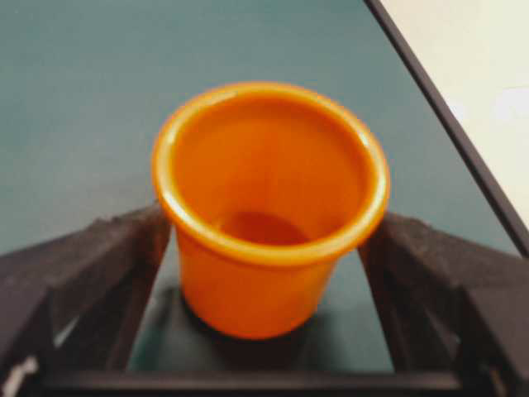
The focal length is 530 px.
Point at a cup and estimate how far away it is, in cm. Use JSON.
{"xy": [269, 208], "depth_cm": 18.3}
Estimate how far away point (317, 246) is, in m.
0.12
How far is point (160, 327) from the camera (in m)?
0.17
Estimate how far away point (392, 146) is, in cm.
22.6
